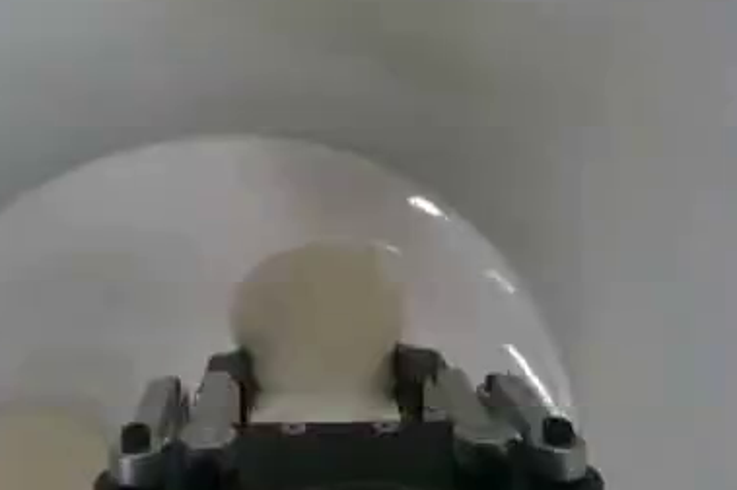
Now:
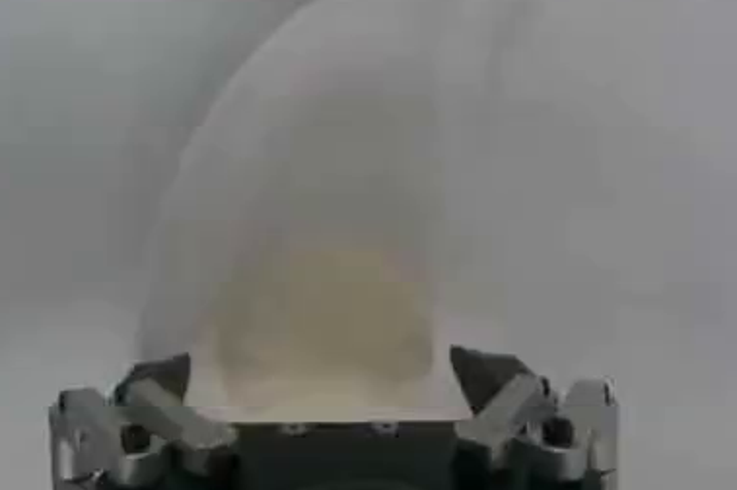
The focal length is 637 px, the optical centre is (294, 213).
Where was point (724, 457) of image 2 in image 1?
out of view
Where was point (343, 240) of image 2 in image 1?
[57, 407]
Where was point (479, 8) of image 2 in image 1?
[208, 201]
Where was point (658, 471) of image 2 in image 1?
out of view
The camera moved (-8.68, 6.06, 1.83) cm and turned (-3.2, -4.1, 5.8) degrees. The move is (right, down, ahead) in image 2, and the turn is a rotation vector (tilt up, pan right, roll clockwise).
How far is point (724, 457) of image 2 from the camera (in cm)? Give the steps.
Same point in image 1: out of view, so can't triangulate
Depth ~ 27.1 cm
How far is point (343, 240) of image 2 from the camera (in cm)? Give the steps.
Same point in image 1: (57, 407)
Lens distortion: small
Corrected for the turn = (57, 407) rotated by (3.2, 4.1, -5.8) degrees = (129, 385)
Disparity in x = 129 - 343 = -214 px
Pixels from centre = 129 - 294 = -165 px
Depth = (focal length * move right - pixels from centre * move ahead) / disparity = (637 * (-8.68) - (-165) * 1.83) / (-214) = (-5529.16 - (-301.95)) / (-214) = -5227.21 / (-214) = 24.4 cm
